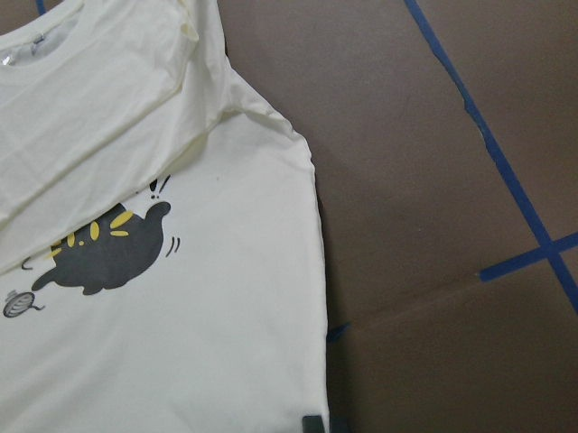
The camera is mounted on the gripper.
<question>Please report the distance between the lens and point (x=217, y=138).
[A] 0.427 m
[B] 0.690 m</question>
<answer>A</answer>
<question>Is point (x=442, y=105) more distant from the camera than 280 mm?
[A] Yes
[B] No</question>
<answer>A</answer>
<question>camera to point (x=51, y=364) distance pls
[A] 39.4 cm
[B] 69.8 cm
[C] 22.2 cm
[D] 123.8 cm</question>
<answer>A</answer>
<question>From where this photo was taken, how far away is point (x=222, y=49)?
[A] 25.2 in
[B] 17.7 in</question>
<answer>B</answer>
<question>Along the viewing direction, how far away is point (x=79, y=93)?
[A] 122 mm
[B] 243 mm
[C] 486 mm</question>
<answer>C</answer>
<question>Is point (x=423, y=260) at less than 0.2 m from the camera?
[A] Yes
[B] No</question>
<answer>B</answer>
